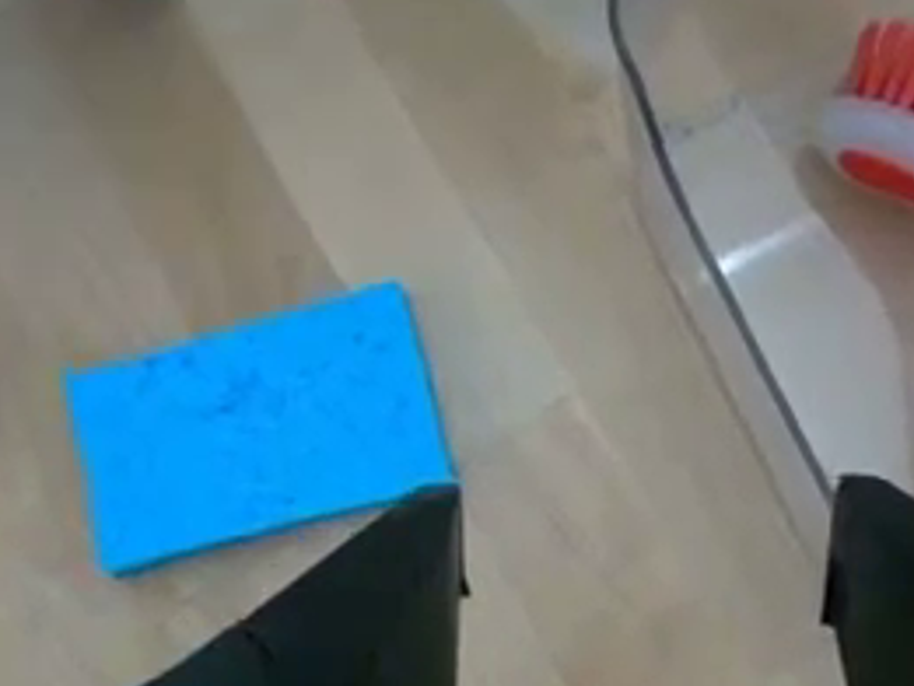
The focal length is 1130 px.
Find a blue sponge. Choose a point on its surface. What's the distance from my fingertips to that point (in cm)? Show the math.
Where the fingertips would meet: pixel (634, 526), depth ≈ 10.9 cm
Blue sponge: pixel (253, 432), depth ≈ 32.6 cm
Ahead = object depth - fingertip depth = 32.6 - 10.9 = 21.7 cm
Right of the fingertips ≈ -8.9 cm
Down from the fingertips ≈ 1.0 cm
Total distance = √(ahead² + right² + down²) = √(21.7² + (-8.9)² + 1.0²) = 23.5 cm
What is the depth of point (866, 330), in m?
0.339
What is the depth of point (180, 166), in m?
0.368
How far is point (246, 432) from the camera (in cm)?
32.6
